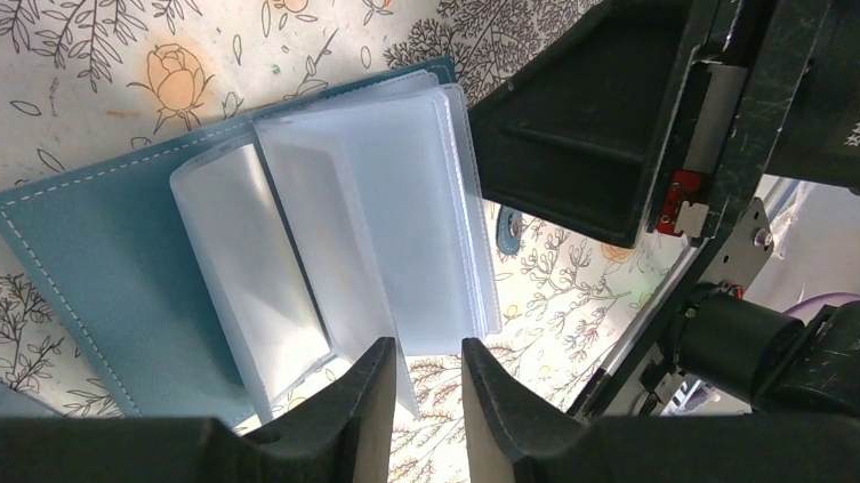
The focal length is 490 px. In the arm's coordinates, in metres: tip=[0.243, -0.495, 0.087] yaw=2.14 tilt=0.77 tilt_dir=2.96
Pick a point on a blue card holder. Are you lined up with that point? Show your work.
Blue card holder: at (87, 223)
Where the gripper would land if lowered vertically: (400, 320)
Gap right in the image ~ -0.081 m
Gap up in the image ~ 0.034 m
Image right, in the arm's axes = (cos(yaw), sin(yaw)) = (cos(2.14), sin(2.14)) = (-0.539, 0.842)
Image up, in the arm's axes = (-sin(yaw), cos(yaw)) = (-0.842, -0.539)
Move = gap right * image right + gap up * image up = -0.081 * (-0.539, 0.842) + 0.034 * (-0.842, -0.539) = (0.015, -0.087) m
Target = tip + move = (0.243, -0.495) + (0.015, -0.087) = (0.258, -0.582) m
Distance to move = sqrt(0.015**2 + (-0.087)**2) = 0.088 m
Lined up (within 0.02 m)? 0.088 >= 0.02, so no
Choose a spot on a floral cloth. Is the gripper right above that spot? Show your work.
Floral cloth: at (90, 77)
Where the gripper would land if lowered vertically: (400, 320)
Gap right in the image ~ -0.072 m
Gap up in the image ~ 0.076 m
Image right, in the arm's axes = (cos(yaw), sin(yaw)) = (cos(2.14), sin(2.14)) = (-0.539, 0.842)
Image up, in the arm's axes = (-sin(yaw), cos(yaw)) = (-0.842, -0.539)
Move = gap right * image right + gap up * image up = -0.072 * (-0.539, 0.842) + 0.076 * (-0.842, -0.539) = (-0.025, -0.102) m
Target = tip + move = (0.243, -0.495) + (-0.025, -0.102) = (0.218, -0.597) m
Distance to move = sqrt((-0.025)**2 + (-0.102)**2) = 0.105 m
Lined up (within 0.02 m)? 0.105 >= 0.02, so no
